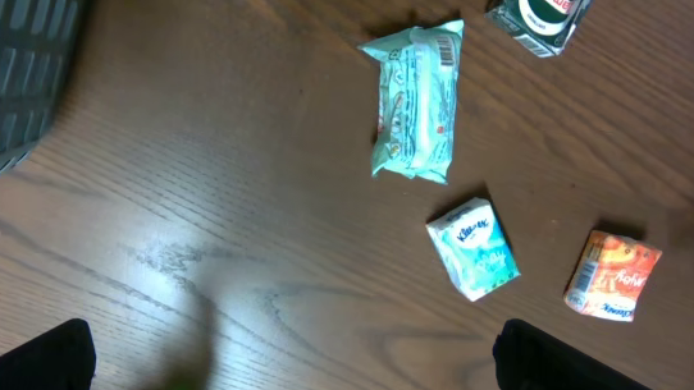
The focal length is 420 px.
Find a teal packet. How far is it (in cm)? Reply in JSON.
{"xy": [418, 54], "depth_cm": 29.9}
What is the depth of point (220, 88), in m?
0.328
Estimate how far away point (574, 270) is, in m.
0.389
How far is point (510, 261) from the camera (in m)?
0.346
